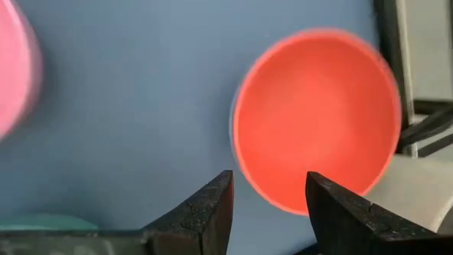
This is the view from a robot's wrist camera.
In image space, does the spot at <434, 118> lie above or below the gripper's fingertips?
The spot at <434, 118> appears above the gripper's fingertips in the shot.
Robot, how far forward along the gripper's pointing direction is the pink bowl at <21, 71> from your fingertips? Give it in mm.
67 millimeters or so.
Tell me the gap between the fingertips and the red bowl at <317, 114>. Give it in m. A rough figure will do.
About 0.18 meters straight-line.
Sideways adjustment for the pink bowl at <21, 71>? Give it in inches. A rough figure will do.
Roughly 6 inches to the left.
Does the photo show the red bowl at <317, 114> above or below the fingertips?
The red bowl at <317, 114> appears above the fingertips in the photo.
